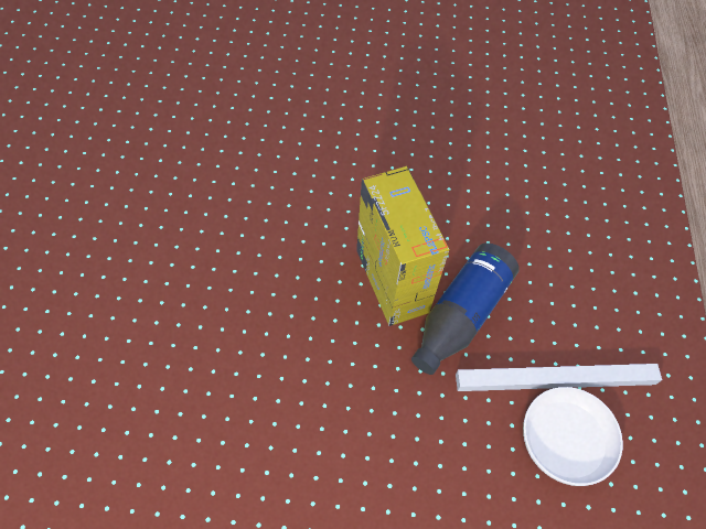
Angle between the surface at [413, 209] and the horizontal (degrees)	0
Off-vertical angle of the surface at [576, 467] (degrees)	90
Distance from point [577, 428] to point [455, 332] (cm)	17.3
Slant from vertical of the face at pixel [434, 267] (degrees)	0
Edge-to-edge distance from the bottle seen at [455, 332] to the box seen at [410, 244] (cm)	0.4
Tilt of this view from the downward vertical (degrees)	29
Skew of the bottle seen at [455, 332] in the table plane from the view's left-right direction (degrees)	54
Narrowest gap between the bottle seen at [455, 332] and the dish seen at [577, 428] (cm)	9.2
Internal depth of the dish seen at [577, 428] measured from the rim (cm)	1.9
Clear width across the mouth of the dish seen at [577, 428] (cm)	10.2
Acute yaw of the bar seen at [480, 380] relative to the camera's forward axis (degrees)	84
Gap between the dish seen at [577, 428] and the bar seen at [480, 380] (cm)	0.7
